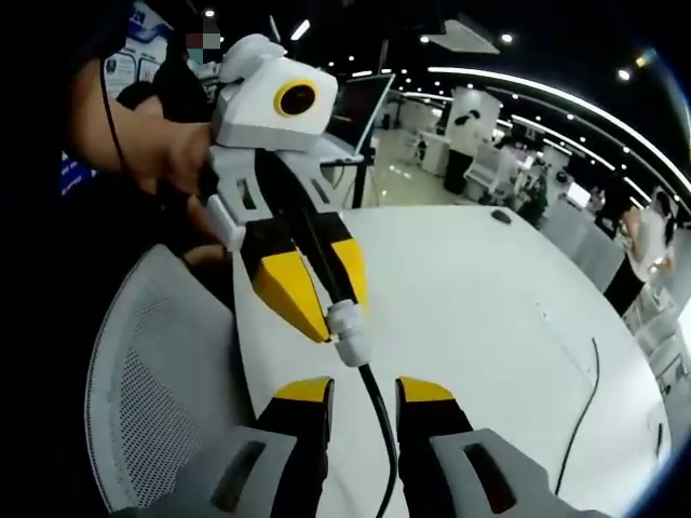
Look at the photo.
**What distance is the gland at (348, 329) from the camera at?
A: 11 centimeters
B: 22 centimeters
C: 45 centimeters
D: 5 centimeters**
A: 11 centimeters

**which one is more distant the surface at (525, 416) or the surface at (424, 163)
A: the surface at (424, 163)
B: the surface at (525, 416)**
A: the surface at (424, 163)

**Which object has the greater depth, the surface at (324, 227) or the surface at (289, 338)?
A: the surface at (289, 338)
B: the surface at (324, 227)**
A: the surface at (289, 338)

